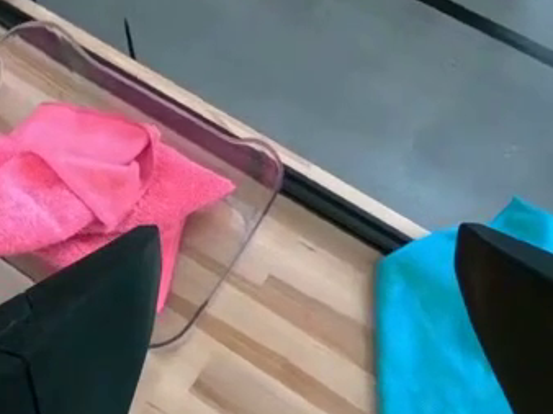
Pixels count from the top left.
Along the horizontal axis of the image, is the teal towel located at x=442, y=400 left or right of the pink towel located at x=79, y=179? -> right
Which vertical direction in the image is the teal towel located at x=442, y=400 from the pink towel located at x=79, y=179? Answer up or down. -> down
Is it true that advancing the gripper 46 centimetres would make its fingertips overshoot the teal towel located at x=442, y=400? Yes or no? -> yes
